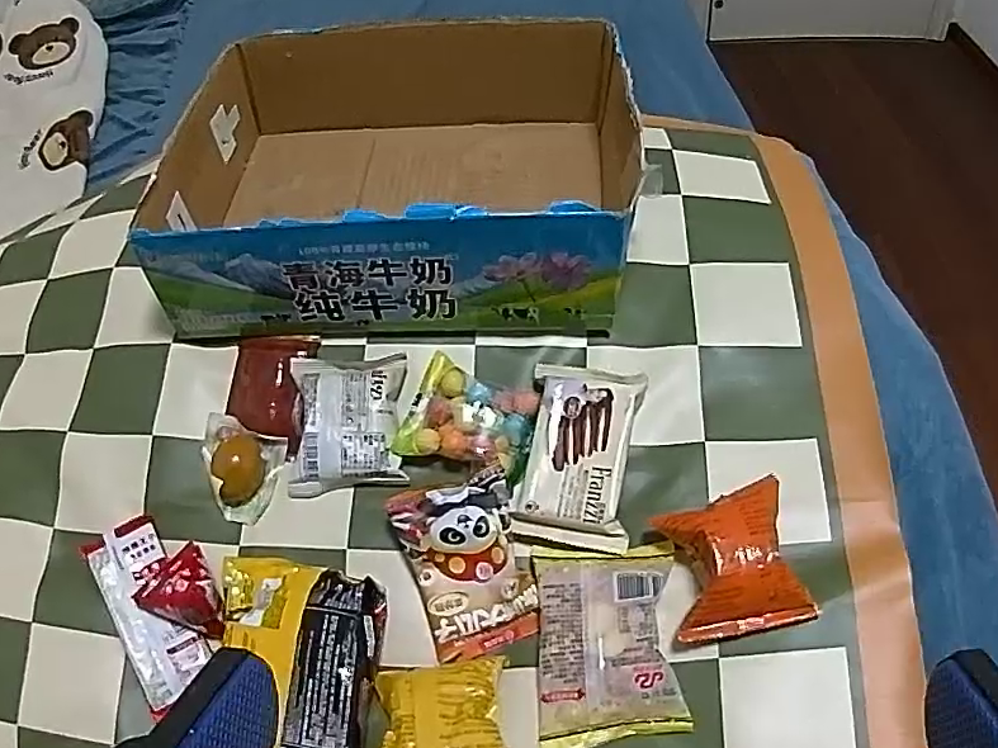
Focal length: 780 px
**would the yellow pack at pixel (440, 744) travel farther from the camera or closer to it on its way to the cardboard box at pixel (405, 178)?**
Farther

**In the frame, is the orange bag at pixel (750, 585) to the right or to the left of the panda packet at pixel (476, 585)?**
Right

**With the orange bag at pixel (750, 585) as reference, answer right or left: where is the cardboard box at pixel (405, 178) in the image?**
Left

